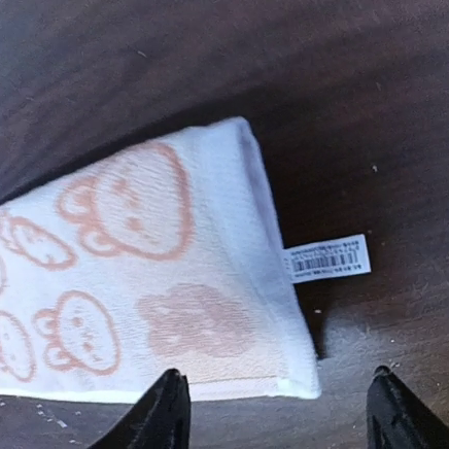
Along where the gripper points, the separation between its tips and the towel seen at (136, 268) is 4.8 cm.
Lining my fingers up with the towel seen at (136, 268) takes a sideways move of 5.6 cm to the left.
